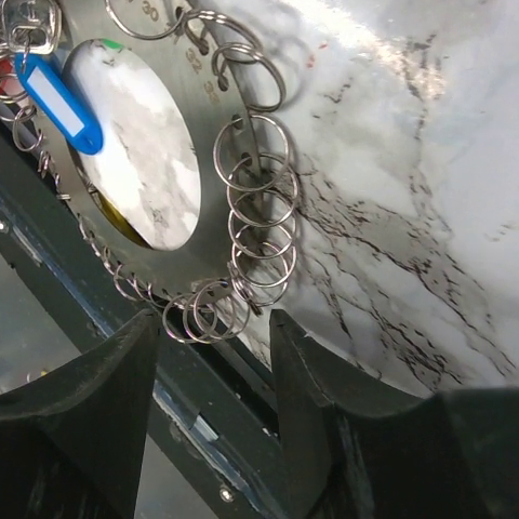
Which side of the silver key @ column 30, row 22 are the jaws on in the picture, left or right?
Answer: Right.
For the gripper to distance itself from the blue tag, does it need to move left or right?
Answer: Right.
